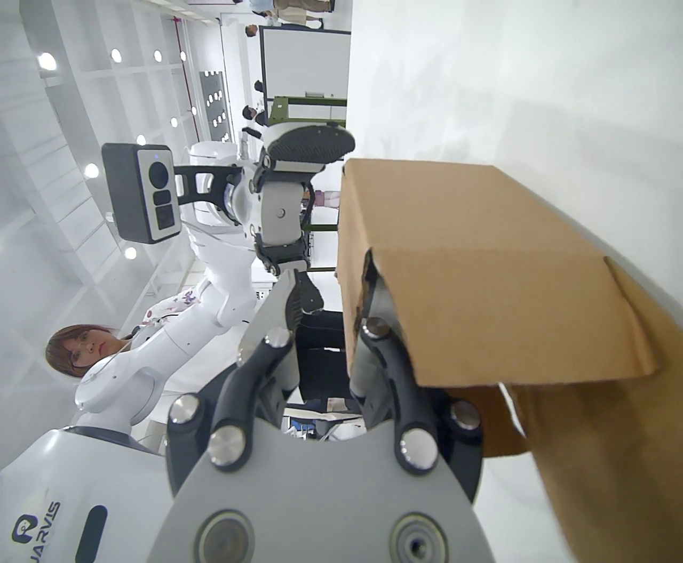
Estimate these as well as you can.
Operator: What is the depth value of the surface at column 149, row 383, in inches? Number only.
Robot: 18.6
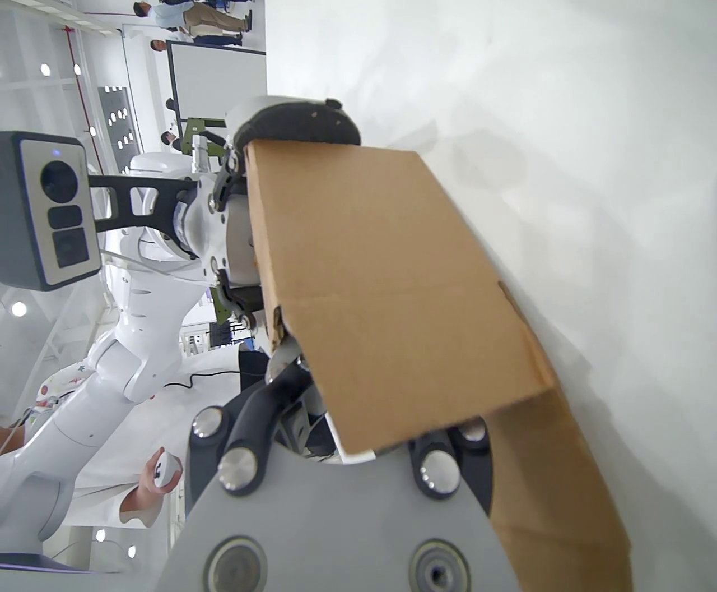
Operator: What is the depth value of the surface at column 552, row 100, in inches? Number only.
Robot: 2.9
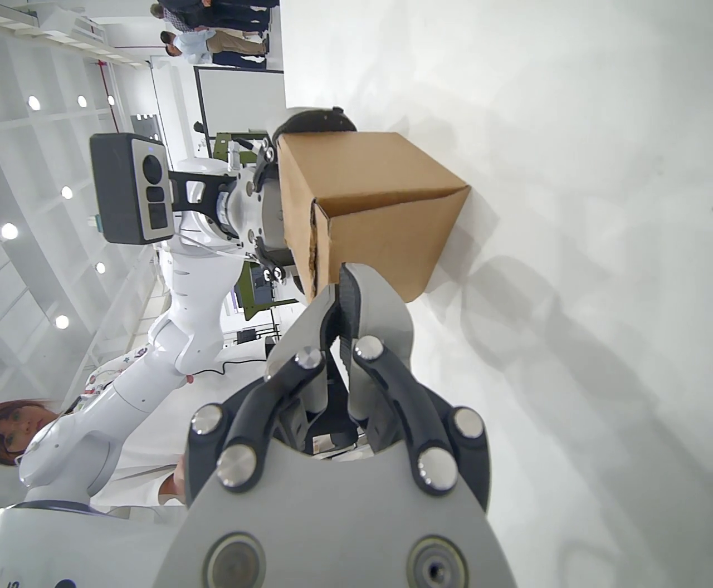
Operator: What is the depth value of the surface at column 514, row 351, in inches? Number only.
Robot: 4.9
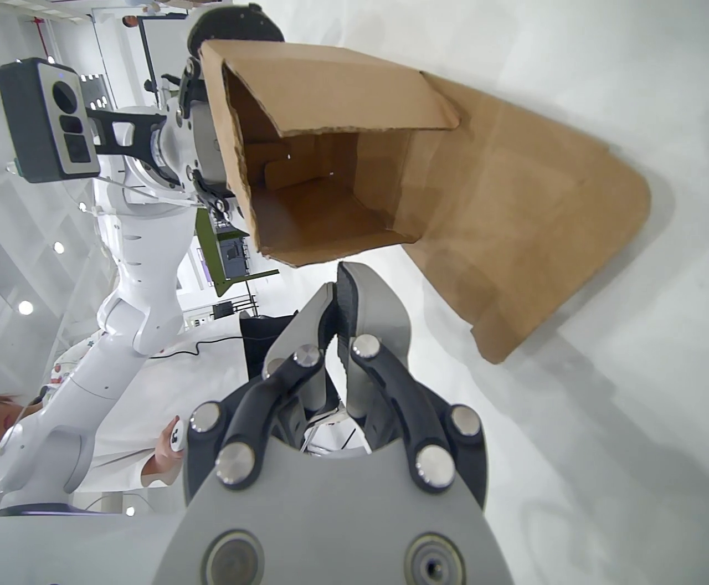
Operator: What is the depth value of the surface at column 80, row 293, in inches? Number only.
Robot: 182.4
